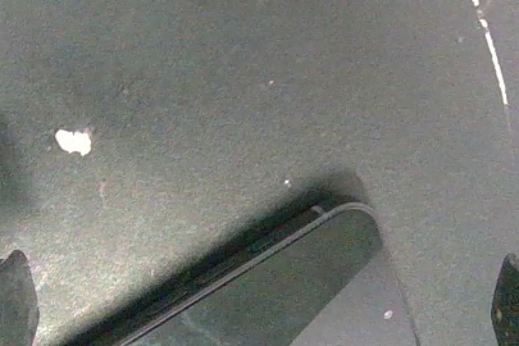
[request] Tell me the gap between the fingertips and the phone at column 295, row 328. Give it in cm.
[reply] It measures 6.1 cm.
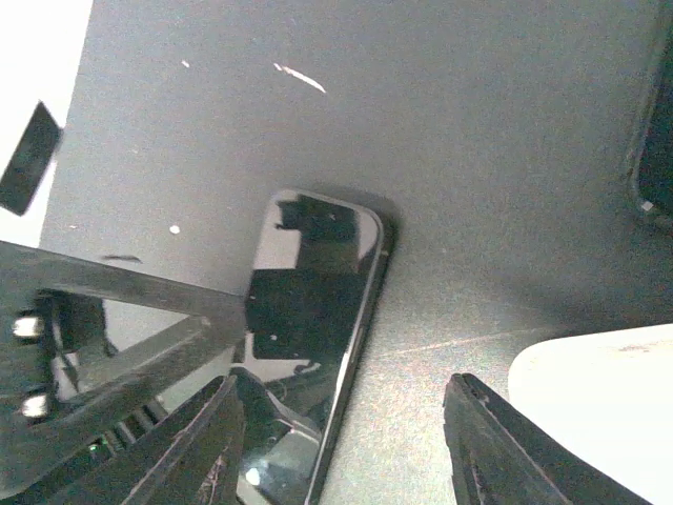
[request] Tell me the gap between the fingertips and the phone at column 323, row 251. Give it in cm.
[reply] It measures 9.9 cm.
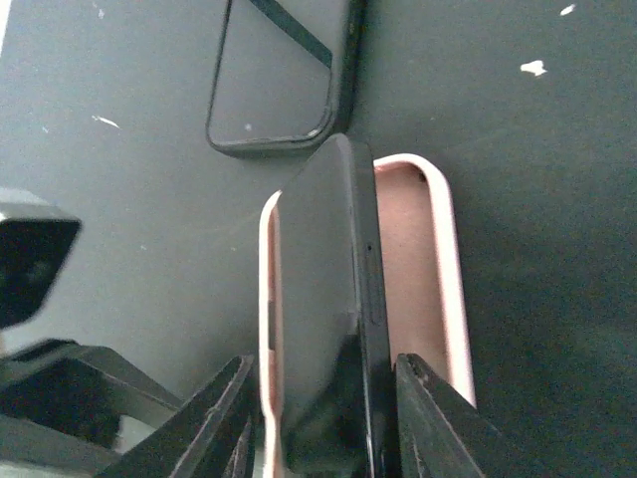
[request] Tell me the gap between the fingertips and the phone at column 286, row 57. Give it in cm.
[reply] It measures 13.2 cm.
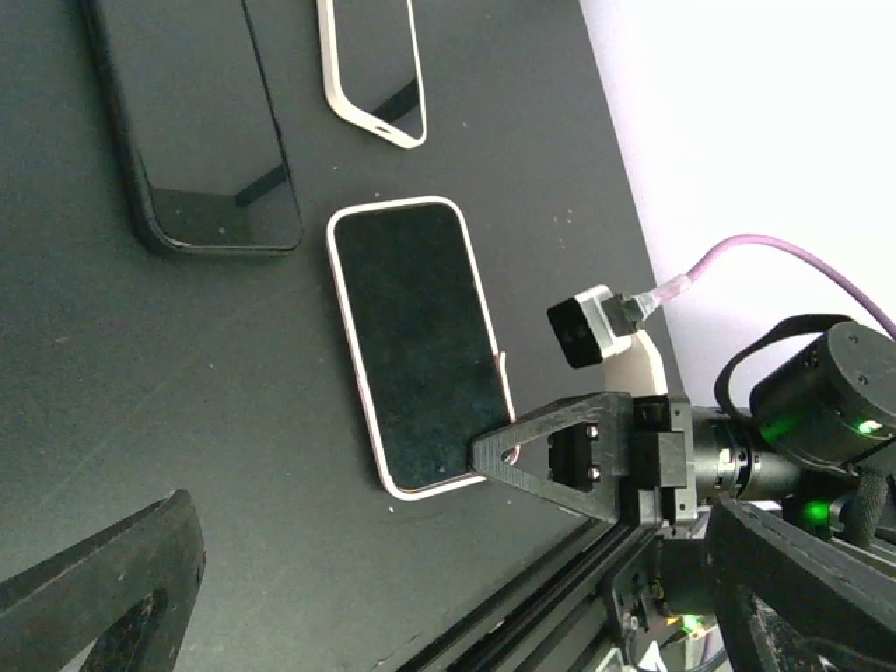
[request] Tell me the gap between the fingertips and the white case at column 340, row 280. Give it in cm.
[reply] It measures 19.8 cm.
